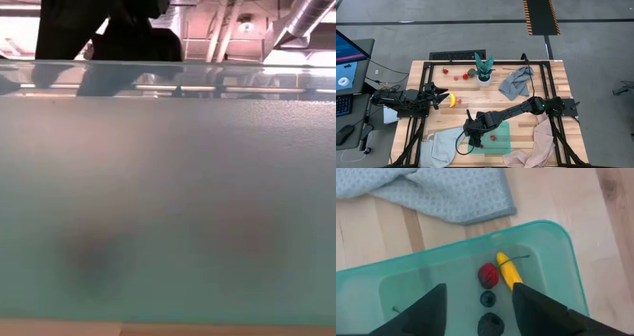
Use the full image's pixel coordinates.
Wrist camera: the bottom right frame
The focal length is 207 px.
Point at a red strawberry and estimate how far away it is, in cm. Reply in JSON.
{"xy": [488, 274], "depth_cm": 19.1}
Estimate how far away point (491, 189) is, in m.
0.192
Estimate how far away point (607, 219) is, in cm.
18.9
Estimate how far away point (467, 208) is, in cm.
19.4
